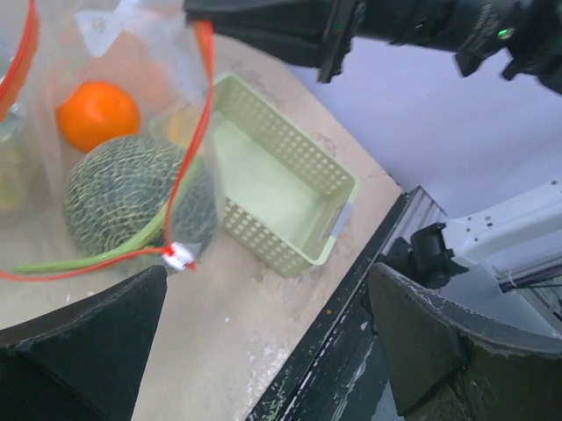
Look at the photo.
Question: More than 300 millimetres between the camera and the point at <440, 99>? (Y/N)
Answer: Y.

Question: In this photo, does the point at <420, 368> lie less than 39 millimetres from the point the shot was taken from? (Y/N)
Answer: N.

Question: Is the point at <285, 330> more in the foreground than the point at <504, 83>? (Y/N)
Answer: Y.

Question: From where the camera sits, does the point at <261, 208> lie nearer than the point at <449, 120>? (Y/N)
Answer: Y.

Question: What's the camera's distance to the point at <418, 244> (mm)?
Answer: 546 millimetres.

